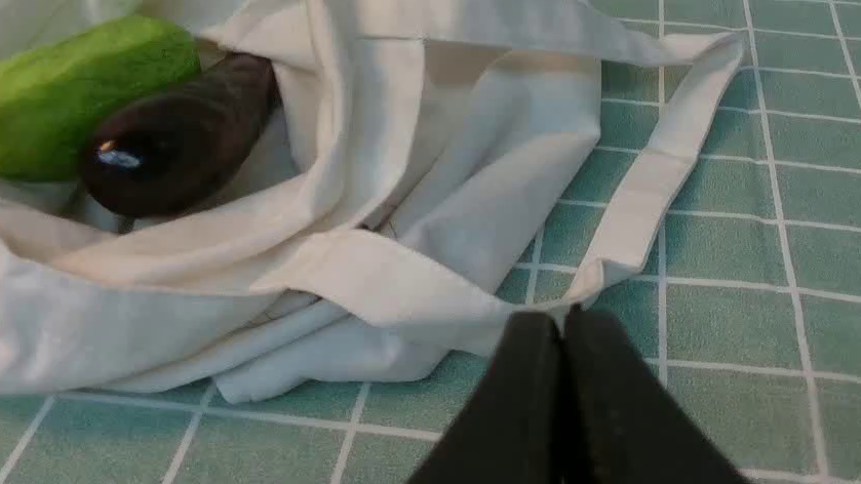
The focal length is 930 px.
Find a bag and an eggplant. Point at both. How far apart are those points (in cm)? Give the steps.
Bag: pixel (348, 92), depth ≈ 32.6 cm
Eggplant: pixel (179, 136), depth ≈ 31.5 cm
Gap in the image plane ≈ 5.7 cm
Depth gap = 32.6 - 31.5 = 1.1 cm
Straight-line distance = √(gap in the image plane² + depth gap²) = √(5.7² + 1.1²) = 5.8 cm
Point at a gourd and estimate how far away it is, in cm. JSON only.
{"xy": [66, 92], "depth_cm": 31.9}
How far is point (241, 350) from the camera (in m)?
0.283
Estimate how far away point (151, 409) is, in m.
0.280
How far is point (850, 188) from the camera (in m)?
0.395
